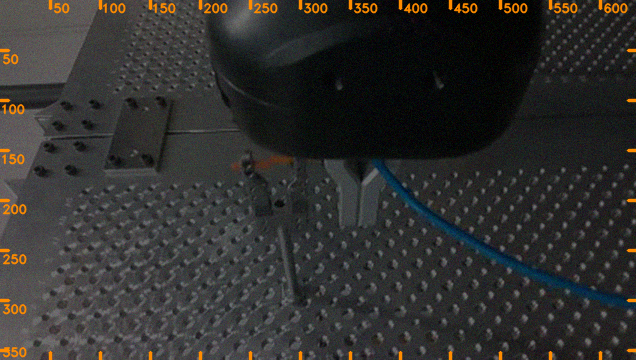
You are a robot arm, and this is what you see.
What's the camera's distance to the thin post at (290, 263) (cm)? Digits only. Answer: 31.2
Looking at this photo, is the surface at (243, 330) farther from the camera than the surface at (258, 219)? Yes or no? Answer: Yes.
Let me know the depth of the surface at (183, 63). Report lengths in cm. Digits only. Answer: 52.7
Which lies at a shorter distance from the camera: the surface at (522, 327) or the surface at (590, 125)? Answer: surface at (522, 327)
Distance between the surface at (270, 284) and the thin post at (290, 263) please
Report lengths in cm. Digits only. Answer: 5.9
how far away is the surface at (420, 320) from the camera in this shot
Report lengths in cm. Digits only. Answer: 34.2
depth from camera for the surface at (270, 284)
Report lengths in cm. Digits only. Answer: 36.2
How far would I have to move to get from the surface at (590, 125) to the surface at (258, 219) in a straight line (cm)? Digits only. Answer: 37.4
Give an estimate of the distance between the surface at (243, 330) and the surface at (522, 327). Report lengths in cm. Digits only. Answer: 20.7
